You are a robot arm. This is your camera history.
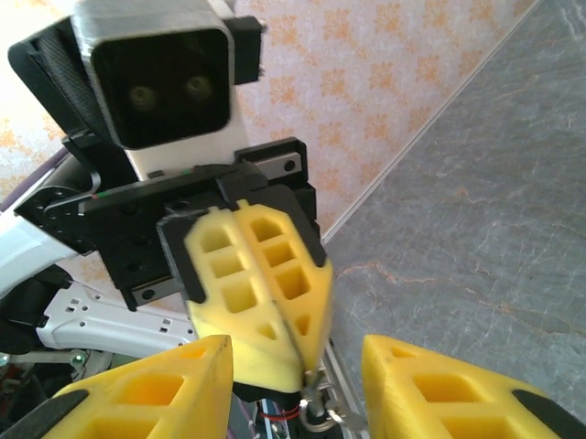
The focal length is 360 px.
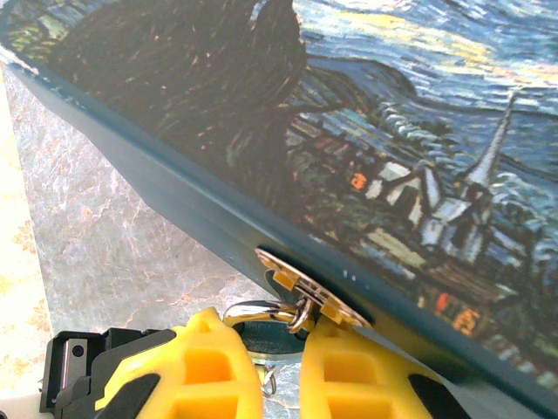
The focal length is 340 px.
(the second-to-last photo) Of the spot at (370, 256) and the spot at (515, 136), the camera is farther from the spot at (370, 256).
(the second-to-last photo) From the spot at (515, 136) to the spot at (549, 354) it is 28.3 centimetres.
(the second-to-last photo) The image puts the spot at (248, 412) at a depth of 54.0 centimetres.
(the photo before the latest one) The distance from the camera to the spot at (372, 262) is 53.4 centimetres.
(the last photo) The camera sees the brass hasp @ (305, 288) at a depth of 7.7 centimetres.
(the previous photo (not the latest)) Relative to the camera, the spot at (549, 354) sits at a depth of 29.8 centimetres.
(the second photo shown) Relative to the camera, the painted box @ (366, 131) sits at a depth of 6.6 centimetres.
